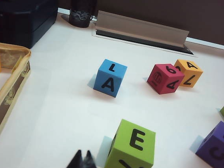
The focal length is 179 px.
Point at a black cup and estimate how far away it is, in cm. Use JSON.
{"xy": [82, 9], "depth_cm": 60.3}
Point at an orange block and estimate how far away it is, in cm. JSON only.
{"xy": [188, 72], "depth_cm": 44.4}
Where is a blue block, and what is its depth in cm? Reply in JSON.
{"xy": [110, 77], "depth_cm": 34.6}
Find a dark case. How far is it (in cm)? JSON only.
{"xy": [18, 14], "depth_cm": 37.3}
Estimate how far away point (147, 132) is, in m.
0.242
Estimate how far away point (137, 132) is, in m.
0.237
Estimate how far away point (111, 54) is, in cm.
52.2
